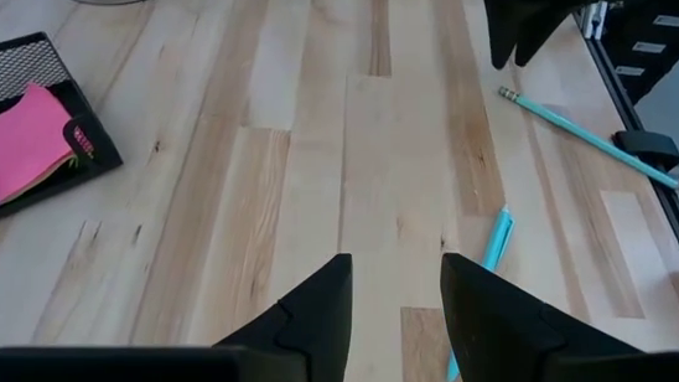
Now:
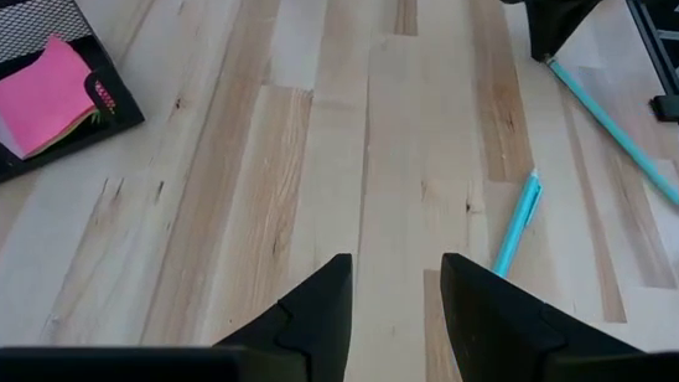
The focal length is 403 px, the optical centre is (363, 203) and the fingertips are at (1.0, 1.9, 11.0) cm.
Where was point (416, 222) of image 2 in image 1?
[392, 258]
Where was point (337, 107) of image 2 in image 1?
[315, 147]
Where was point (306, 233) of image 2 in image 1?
[285, 273]
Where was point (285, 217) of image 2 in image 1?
[263, 257]
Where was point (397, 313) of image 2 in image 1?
[375, 352]
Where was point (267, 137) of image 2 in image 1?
[245, 177]
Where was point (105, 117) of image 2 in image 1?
[83, 161]
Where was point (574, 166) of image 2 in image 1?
[543, 198]
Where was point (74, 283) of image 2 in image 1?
[48, 328]
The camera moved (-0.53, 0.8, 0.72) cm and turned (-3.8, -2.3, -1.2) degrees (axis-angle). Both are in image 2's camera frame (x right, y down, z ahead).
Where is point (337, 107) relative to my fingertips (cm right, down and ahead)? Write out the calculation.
In image 1: (315, 147)
Lens distortion: small
Without the rotation = (315, 147) rotated by (3.8, 2.3, 1.2) degrees = (332, 119)
Disparity in y = 119 - 107 = 12 px
Pixels from centre = 119 - 203 = -84 px
Depth = (focal length * move down - pixels from centre * move ahead) / disparity = (403 * 0.8 - (-84) * 0.72) / 12 = (322.4 - (-60.48)) / 12 = 382.88 / 12 = 31.9 cm
Right of the camera = (x - centre x) * depth / focal length = (337 - 363) * 31.9 / 403 = -2.1 cm
Down from the camera = (y - centre y) * depth / focal length = (107 - 203) * 31.9 / 403 = -7.6 cm
Offset = (right, down, depth) - fingertips = (-2.1, -7.6, 31.9) - (1.0, 1.9, 11.0) = (-3.1, -9.5, 20.9) cm
Between the fingers? no
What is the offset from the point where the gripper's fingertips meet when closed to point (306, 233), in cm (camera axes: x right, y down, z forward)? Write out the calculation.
In image 1: (285, 273)
Lens distortion: small
Without the rotation = (285, 273) rotated by (3.8, 2.3, 1.2) degrees = (301, 244)
Disparity in y = 244 - 233 = 11 px
Pixels from centre = 244 - 203 = 41 px
Depth = (focal length * move down - pixels from centre * move ahead) / disparity = (403 * 0.8 - 41 * 0.72) / 11 = (322.4 - 29.52) / 11 = 292.88 / 11 = 26.6 cm
Right of the camera = (x - centre x) * depth / focal length = (306 - 363) * 26.6 / 403 = -3.8 cm
Down from the camera = (y - centre y) * depth / focal length = (233 - 203) * 26.6 / 403 = 2.0 cm
Offset = (right, down, depth) - fingertips = (-3.8, 2.0, 26.6) - (1.0, 1.9, 11.0) = (-4.8, 0.1, 15.6) cm
Between the fingers? no
